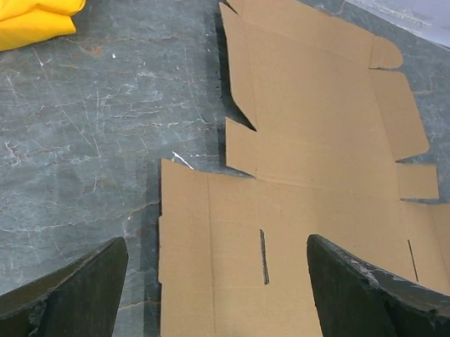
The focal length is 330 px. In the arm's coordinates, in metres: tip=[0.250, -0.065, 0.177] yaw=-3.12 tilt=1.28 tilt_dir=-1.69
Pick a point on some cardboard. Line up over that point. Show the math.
Cardboard: at (334, 116)
Going straight down, the gripper lands at: (131, 284)
Gap right in the picture ~ 0.268 m
Gap up in the picture ~ 0.249 m
Picture right, in the arm's axes = (cos(yaw), sin(yaw)) = (cos(-3.12), sin(-3.12)) = (-1.000, -0.022)
Picture up, in the arm's axes = (-sin(yaw), cos(yaw)) = (0.022, -1.000)
Move = gap right * picture right + gap up * picture up = 0.268 * (-1.000, -0.022) + 0.249 * (0.022, -1.000) = (-0.263, -0.255) m
New position = tip + move = (0.250, -0.065) + (-0.263, -0.255) = (-0.013, -0.320) m
Length of the move = sqrt((-0.263)**2 + (-0.255)**2) = 0.366 m
Lined up already (within 0.02 m)? 0.366 >= 0.02, so no
